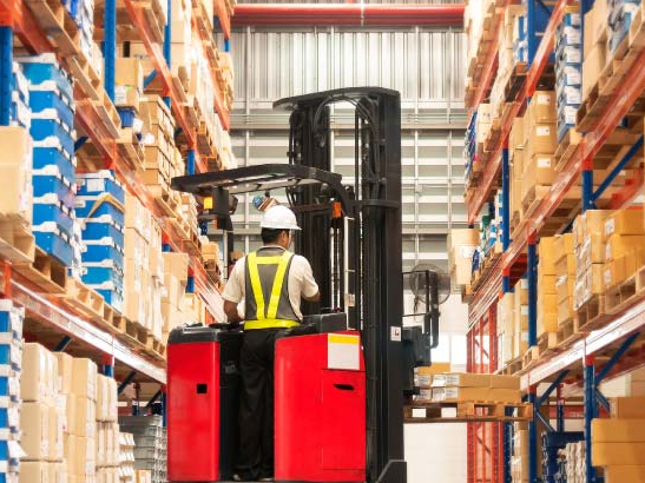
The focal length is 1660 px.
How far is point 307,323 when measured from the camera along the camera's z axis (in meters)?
9.99

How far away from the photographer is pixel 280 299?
399 inches

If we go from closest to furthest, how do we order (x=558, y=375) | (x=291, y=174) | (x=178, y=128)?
(x=291, y=174), (x=558, y=375), (x=178, y=128)

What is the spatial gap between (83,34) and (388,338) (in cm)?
270

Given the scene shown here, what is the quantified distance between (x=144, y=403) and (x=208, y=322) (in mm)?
1594

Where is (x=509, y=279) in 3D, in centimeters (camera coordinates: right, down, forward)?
(203, 41, 1789)

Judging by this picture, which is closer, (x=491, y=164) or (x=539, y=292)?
(x=539, y=292)

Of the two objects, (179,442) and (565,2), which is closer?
(179,442)

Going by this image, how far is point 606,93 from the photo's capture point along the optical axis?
10655mm

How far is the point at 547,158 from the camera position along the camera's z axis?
14.0m

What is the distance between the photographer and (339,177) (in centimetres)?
1021

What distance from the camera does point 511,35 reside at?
15.7 m

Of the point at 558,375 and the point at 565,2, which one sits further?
the point at 558,375

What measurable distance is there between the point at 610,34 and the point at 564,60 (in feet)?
7.01

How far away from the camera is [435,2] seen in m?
25.8

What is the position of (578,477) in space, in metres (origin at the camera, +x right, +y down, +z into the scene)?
(2.03, 1.87, 13.03)

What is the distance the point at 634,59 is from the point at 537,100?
13.5 feet

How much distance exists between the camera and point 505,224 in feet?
56.8

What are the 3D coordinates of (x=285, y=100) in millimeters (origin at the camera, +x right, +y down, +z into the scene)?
(-239, -928, 10946)

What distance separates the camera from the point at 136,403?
17553mm

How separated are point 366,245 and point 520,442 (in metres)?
7.22

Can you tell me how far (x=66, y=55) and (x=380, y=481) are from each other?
10.6 ft

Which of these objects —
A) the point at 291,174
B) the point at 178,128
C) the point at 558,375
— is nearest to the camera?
the point at 291,174
